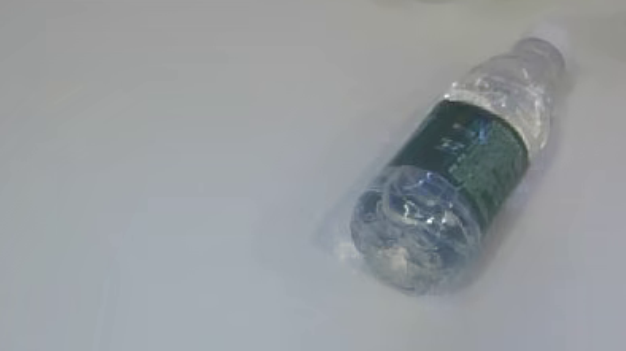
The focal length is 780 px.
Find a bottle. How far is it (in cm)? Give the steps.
Location: (423, 218)
Endpoints: (427, 118), (512, 188)
Span in the image = sqrt((512 - 427)**2 + (188 - 118)**2) = 110 px
Real span ~ 5.4 cm
Depth = focal length * real span / span in the image = 780 * 5.4 / 110 = 38.3 cm
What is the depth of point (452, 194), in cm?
35.8
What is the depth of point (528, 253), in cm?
40.5
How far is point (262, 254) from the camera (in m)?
0.41
